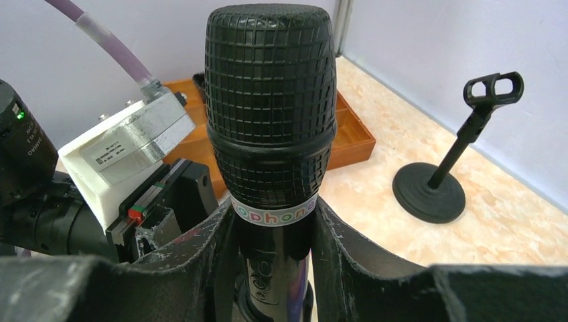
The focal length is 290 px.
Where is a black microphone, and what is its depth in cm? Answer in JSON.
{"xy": [270, 82], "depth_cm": 7.3}
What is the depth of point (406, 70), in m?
0.642
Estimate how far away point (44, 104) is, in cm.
47.5
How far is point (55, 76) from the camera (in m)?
0.458
